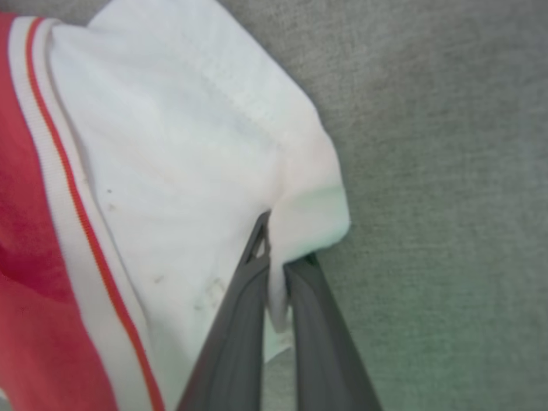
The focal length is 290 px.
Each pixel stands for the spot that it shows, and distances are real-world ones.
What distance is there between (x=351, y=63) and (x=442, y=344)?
0.09 meters

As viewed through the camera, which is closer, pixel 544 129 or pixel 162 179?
pixel 544 129

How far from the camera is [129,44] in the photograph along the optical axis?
93mm

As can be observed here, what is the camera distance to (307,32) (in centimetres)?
8.3

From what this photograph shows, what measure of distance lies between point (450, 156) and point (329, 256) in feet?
0.15

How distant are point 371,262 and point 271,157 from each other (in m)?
0.05

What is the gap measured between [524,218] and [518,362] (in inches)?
1.78

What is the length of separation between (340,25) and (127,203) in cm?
9.2

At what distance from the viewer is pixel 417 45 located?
0.08 m

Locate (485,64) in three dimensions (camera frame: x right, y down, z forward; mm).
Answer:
(57, -38, 73)

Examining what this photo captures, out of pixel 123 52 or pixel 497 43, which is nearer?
pixel 497 43

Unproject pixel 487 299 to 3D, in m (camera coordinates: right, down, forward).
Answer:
(0.063, 0.028, 0.082)

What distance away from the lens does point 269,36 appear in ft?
0.28

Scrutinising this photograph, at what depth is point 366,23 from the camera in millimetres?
79

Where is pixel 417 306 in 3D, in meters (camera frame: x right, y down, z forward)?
(0.045, 0.032, 0.088)

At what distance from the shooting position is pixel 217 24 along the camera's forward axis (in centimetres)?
8.7

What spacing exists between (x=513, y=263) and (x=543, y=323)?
2.1 cm

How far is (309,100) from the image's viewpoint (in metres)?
0.09

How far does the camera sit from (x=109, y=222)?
0.346 ft

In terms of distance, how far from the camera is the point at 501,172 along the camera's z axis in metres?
0.08
